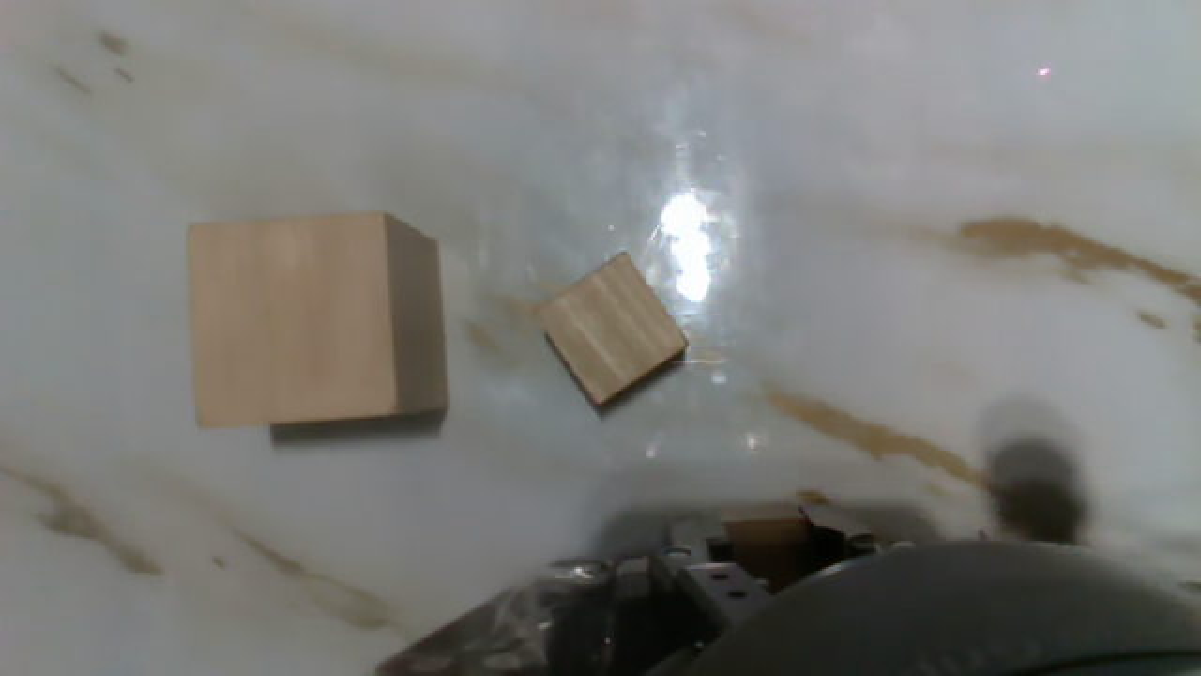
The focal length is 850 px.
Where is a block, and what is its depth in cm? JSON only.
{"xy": [319, 335], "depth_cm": 20.3}
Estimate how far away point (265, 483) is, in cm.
24.8
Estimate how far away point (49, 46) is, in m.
0.26
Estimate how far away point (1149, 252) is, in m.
0.24
